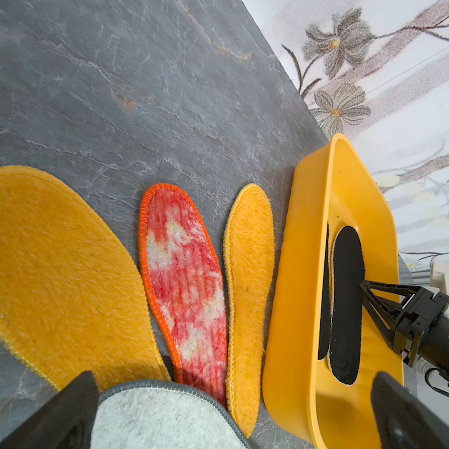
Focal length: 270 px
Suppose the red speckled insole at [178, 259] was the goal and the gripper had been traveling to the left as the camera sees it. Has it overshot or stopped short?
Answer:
stopped short
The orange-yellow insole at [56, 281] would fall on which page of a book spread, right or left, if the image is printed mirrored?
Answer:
right
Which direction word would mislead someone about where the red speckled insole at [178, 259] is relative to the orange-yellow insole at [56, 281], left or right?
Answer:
left
